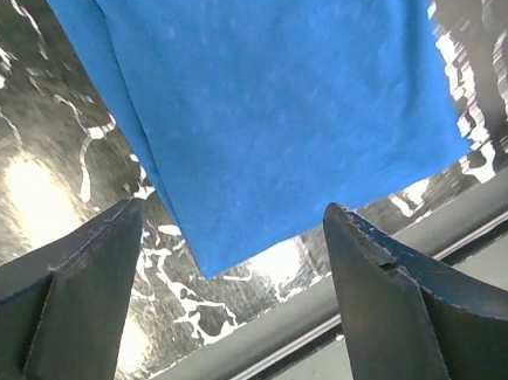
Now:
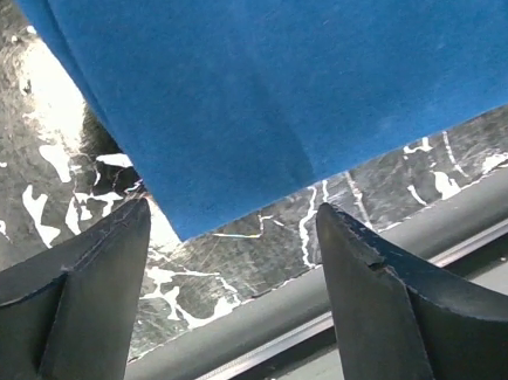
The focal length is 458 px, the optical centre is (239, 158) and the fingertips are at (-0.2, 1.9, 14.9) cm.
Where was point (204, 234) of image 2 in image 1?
[218, 276]
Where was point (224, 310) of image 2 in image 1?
[227, 331]
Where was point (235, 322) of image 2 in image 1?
[233, 343]
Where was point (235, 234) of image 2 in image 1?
[235, 277]
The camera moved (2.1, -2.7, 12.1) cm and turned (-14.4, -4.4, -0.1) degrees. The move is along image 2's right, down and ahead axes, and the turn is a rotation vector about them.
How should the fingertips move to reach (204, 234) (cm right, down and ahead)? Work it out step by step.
Match in image 1: (218, 276)
Lens distortion: small
With the camera's turn undone = (218, 276) rotated by (14.4, 4.4, 0.1) degrees = (253, 158)
Parallax in y = 158 - 234 = -76 px
Pixels from centre = 158 - 158 = 0 px
Depth = (focal length * move down - pixels from centre * move ahead) / parallax = (458 * (-2.7) - 0 * 12.1) / (-76) = (-1236.6 - 0) / (-76) = -1236.6 / (-76) = 16.3 cm
Right of the camera = (x - centre x) * depth / focal length = (204 - 239) * 16.3 / 458 = -1.2 cm
Down from the camera = (y - centre y) * depth / focal length = (234 - 158) * 16.3 / 458 = 2.7 cm
Offset = (right, down, depth) - fingertips = (-1.2, 2.7, 16.3) - (-0.2, 1.9, 14.9) = (-1.0, 0.8, 1.4) cm
Is that point where the fingertips would close? maybe
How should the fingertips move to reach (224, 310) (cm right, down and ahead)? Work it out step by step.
Match in image 1: (227, 331)
Lens distortion: small
With the camera's turn undone = (227, 331) rotated by (14.4, 4.4, 0.1) degrees = (262, 209)
Parallax in y = 209 - 310 = -101 px
Pixels from centre = 209 - 158 = 51 px
Depth = (focal length * move down - pixels from centre * move ahead) / parallax = (458 * (-2.7) - 51 * 12.1) / (-101) = (-1236.6 - 617.1) / (-101) = -1853.7 / (-101) = 18.4 cm
Right of the camera = (x - centre x) * depth / focal length = (224 - 239) * 18.4 / 458 = -0.6 cm
Down from the camera = (y - centre y) * depth / focal length = (310 - 158) * 18.4 / 458 = 6.1 cm
Offset = (right, down, depth) - fingertips = (-0.6, 6.1, 18.4) - (-0.2, 1.9, 14.9) = (-0.4, 4.2, 3.5) cm
Is that point where the fingertips would close? no
